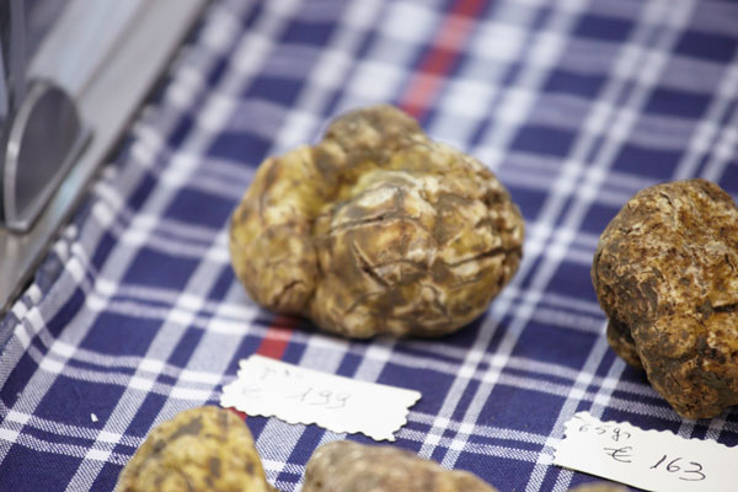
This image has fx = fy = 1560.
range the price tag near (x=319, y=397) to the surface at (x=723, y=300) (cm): 8.7
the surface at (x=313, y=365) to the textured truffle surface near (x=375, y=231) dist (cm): 3.6
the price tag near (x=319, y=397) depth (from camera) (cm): 33.3
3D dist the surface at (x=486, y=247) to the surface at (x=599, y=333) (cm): 3.9
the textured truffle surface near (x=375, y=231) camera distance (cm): 32.9
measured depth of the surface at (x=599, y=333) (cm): 35.2
